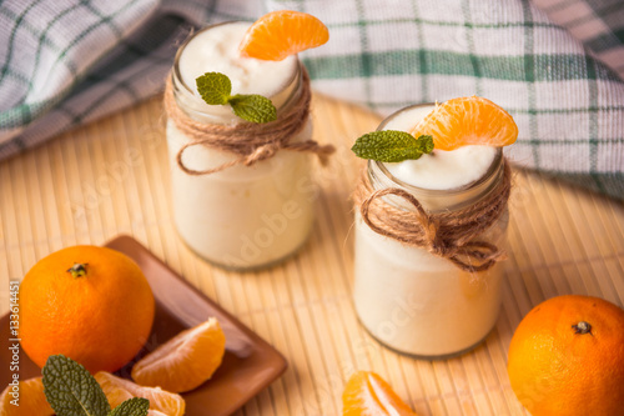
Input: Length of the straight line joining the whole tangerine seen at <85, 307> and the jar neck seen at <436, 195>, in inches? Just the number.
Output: 6.1
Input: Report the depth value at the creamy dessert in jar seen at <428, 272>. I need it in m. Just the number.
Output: 0.542
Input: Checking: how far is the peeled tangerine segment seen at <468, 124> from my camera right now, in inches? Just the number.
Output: 20.1
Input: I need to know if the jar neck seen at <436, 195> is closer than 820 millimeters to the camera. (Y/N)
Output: Y.
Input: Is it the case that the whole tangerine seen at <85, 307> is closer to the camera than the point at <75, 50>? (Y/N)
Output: Y.
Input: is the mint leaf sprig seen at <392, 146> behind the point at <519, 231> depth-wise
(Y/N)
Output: N.
